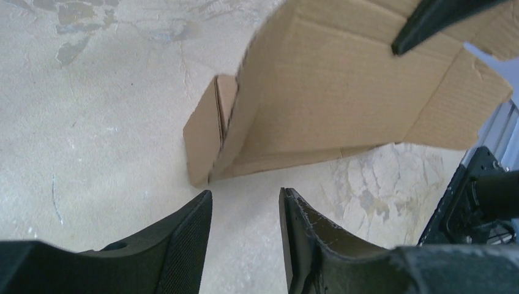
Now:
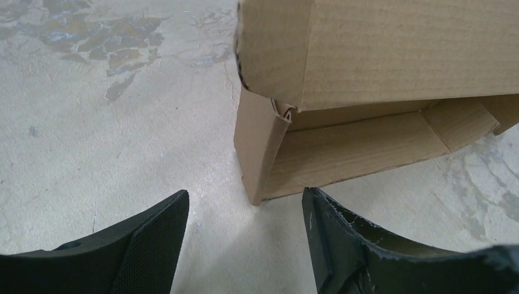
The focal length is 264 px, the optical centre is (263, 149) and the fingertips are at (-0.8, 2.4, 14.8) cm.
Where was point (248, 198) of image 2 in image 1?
[190, 179]
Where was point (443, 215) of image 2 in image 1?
[322, 201]
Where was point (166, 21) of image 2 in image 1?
out of view
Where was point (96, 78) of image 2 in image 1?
[44, 33]
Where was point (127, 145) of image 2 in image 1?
[82, 115]
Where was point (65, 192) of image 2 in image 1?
[21, 154]
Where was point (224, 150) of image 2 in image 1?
[172, 132]
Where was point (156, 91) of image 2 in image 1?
[112, 62]
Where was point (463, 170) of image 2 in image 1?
[345, 171]
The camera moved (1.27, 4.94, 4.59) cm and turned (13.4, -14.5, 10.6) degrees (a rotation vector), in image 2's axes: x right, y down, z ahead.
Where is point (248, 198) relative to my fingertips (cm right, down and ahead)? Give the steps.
Match in image 1: (190, 179)
Lens distortion: small
Corrected for the turn = (190, 179) rotated by (-13.4, 14.5, -10.6) degrees = (269, 250)
Shift in y = 250 - 198 = 52 px
Pixels from centre = 250 - 149 = 101 px
Depth = (focal length · move down - pixels from centre · move ahead) / shift = (264 · 4.94 - 101 · 4.59) / 52 = (1304.16 - 463.59) / 52 = 840.57 / 52 = 16.2 cm
Right of the camera = (x - centre x) · depth / focal length = (248 - 263) · 16.2 / 264 = -0.9 cm
Down from the camera = (y - centre y) · depth / focal length = (198 - 149) · 16.2 / 264 = 3.0 cm
From the fingertips = (right, down, depth) - fingertips = (-0.9, 3.0, 16.2) - (-0.8, 2.4, 14.8) = (-0.1, 0.6, 1.4) cm
Between the fingers? maybe
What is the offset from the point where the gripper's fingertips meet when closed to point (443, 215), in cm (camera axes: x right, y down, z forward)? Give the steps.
Match in image 1: (322, 201)
Lens distortion: small
Corrected for the turn = (322, 201) rotated by (-13.4, 14.5, -10.6) degrees = (423, 258)
Shift in y = 258 - 215 = 43 px
Pixels from centre = 258 - 149 = 109 px
Depth = (focal length · move down - pixels from centre · move ahead) / shift = (264 · 4.94 - 109 · 4.59) / 43 = (1304.16 - 500.31) / 43 = 803.85 / 43 = 18.7 cm
Right of the camera ≈ 13.0 cm
Down from the camera ≈ 4.7 cm
From the fingertips = (right, down, depth) - fingertips = (13.0, 4.7, 18.7) - (-0.8, 2.4, 14.8) = (13.8, 2.3, 3.9) cm
Between the fingers? no
